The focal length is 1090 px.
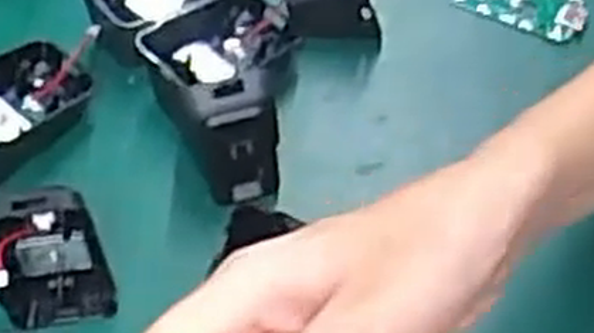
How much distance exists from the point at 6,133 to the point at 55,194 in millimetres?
76

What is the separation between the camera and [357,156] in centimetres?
48.7

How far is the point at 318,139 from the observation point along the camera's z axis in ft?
1.610

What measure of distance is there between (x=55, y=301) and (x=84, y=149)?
0.254 feet

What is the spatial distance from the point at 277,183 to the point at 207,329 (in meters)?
0.176

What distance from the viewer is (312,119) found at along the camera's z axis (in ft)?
1.632

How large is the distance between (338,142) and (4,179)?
0.486 feet

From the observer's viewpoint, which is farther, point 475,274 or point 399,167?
point 399,167

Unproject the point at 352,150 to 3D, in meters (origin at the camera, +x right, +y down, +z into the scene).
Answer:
(0.025, -0.007, 0.488)

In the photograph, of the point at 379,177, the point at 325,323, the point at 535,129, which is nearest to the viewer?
the point at 325,323

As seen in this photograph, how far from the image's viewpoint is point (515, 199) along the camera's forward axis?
0.318 m

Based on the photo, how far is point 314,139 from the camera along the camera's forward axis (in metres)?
0.490

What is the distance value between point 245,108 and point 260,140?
1.9cm

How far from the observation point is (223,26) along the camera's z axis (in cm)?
50.6

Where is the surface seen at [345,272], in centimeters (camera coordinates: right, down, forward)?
(1.3, 3.0, 30.2)

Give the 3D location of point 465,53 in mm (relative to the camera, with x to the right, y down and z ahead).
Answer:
(81, -54, 518)

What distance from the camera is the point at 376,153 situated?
489 millimetres

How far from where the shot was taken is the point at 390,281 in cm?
29.9

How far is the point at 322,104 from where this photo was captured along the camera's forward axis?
1.650 feet

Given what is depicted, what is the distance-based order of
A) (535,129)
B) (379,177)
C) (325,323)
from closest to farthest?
(325,323)
(535,129)
(379,177)

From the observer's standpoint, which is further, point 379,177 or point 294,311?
point 379,177

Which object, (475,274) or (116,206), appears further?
(116,206)

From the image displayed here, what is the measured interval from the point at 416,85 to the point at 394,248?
217 millimetres
